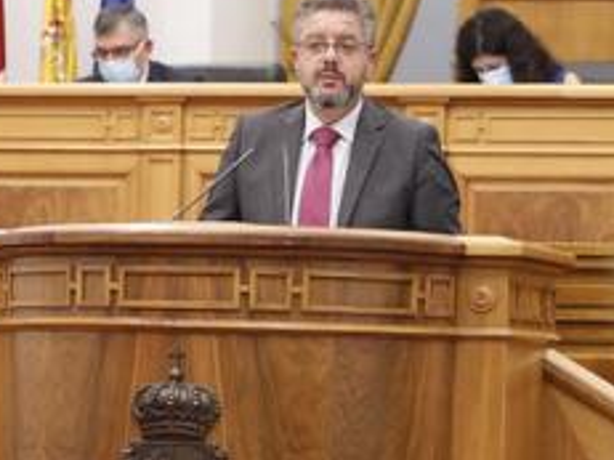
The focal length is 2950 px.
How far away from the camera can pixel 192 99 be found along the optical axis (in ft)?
29.4

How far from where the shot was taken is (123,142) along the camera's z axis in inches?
357

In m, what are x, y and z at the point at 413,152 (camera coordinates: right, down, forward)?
(0.23, -0.17, 6.47)

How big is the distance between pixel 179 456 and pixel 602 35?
6.90m

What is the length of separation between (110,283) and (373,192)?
107cm

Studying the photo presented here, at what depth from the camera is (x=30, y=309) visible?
5.63 m

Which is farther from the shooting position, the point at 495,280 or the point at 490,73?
the point at 490,73

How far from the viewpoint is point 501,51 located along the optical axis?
9311 millimetres

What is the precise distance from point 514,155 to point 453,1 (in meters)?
5.63

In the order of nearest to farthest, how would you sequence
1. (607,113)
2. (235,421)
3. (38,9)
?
(235,421) < (607,113) < (38,9)

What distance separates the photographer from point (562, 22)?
12.0m

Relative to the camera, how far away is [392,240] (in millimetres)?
5488

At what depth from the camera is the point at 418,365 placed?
5490 mm

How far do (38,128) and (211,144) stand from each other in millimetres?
598

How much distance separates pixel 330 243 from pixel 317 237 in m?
0.03

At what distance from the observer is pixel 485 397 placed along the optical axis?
553 centimetres

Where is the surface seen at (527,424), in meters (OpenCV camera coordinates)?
(0.43, 0.38, 5.80)

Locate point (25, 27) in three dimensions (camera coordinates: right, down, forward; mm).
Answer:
(-1244, -893, 13194)

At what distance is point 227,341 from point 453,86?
340cm

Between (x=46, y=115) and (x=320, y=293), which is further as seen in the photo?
(x=46, y=115)

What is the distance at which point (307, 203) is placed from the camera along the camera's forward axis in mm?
6524

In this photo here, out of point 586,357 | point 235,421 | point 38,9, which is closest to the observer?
point 235,421

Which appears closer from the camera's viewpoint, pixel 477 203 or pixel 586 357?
pixel 586 357
